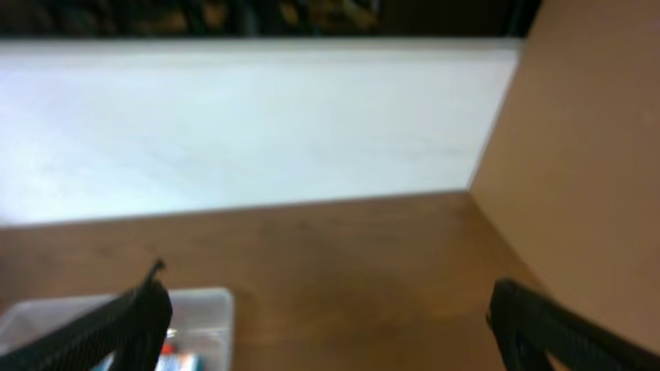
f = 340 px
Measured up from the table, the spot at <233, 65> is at 34.1 cm.
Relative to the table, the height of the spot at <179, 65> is 34.3 cm.
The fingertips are 46.4 cm off the table.
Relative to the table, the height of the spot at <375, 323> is 0.0 cm.
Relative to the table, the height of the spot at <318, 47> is 37.1 cm.
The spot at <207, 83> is 30.9 cm above the table.
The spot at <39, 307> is 9.5 cm above the table.
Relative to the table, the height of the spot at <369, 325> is 0.0 cm.
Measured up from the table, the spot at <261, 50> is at 36.8 cm.
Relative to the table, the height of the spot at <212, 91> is 29.3 cm.
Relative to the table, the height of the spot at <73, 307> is 8.7 cm.
